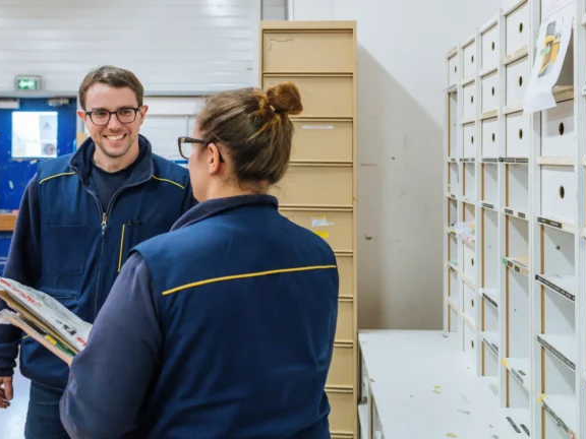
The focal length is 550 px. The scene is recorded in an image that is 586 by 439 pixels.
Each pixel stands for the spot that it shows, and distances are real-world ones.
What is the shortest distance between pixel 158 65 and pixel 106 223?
5.11 metres

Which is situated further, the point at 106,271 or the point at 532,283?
the point at 532,283

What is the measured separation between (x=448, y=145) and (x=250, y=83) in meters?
3.59

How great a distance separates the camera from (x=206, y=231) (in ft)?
3.20

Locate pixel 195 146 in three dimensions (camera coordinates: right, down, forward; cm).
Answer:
(-19, -14, 108)

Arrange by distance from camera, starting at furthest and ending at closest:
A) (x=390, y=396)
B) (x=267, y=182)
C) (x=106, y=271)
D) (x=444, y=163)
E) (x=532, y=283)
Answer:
(x=444, y=163) → (x=390, y=396) → (x=532, y=283) → (x=106, y=271) → (x=267, y=182)

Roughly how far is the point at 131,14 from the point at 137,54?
0.45 m

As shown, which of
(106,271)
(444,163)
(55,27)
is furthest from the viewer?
(55,27)

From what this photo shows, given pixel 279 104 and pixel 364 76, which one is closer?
pixel 279 104

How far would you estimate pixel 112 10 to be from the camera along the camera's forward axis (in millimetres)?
6238

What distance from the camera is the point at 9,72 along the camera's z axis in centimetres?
628

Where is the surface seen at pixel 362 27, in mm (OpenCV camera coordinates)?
(471, -1308, 3801)

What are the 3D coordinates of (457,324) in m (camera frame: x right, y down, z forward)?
(0.99, 0.64, 3.40)

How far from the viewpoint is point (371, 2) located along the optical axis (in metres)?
3.81

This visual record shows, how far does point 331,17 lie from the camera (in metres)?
3.97

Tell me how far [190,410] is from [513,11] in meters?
2.01

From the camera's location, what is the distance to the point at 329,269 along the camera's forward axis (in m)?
1.11

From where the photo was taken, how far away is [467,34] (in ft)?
12.4

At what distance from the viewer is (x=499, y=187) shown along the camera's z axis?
2365 millimetres

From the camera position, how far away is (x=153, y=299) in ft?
3.02

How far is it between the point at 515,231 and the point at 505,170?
257 millimetres

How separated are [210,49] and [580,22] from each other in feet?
17.5

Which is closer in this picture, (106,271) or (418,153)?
(106,271)
